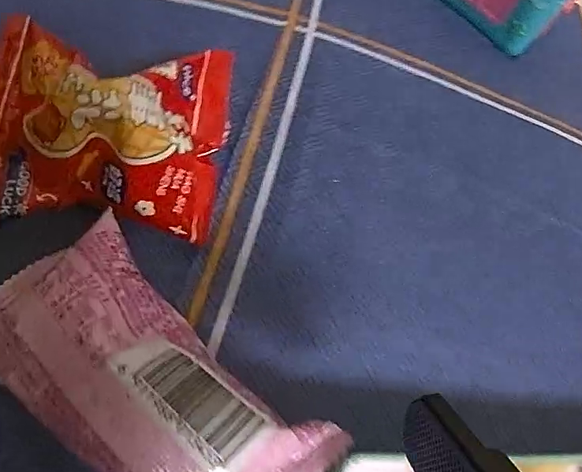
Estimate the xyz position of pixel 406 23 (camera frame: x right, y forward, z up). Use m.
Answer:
(0.063, 0.227, 0.107)

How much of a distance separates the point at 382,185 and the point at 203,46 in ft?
0.31

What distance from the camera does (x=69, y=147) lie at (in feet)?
0.42

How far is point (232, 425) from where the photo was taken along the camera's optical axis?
0.11 meters

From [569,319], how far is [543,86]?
129mm

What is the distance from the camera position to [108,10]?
191 mm

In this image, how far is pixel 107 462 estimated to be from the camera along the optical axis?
0.10 m

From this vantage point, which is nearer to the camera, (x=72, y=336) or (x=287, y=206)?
(x=72, y=336)

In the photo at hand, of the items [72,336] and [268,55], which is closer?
[72,336]

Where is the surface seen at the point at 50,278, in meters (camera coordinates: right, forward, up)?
(-0.065, 0.120, -0.012)

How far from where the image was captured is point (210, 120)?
16.2 centimetres

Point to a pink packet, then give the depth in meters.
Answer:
(147, 384), 0.108 meters

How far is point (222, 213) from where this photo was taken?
16.6cm

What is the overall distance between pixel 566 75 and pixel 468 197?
0.448 feet

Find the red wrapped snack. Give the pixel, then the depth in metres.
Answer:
(104,139), 0.136 metres

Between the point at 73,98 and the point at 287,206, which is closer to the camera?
the point at 73,98

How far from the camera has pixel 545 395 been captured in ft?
0.55

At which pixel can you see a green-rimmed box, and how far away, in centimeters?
(554, 466), 14.0 centimeters

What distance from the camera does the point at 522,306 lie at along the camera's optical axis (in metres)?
0.18

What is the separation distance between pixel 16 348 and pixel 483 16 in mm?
266
